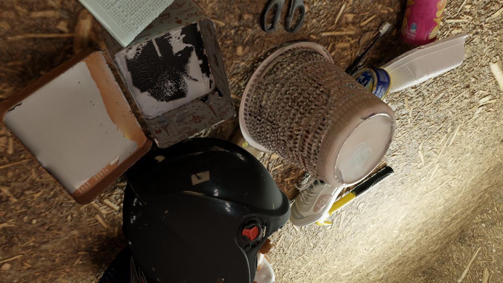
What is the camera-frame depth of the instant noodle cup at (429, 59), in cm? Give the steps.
Edge pixels: (381, 66), (466, 36)
Real size parallel to the image plane ≈ 18.7 cm
Size in pixels = √((466 − 381)² + (66 − 36)²) = 90 px
Focal length ≈ 360 px
Distance from the camera = focal length × real size ÷ size in pixels = 360 × 18.7 ÷ 90 = 74.8 cm
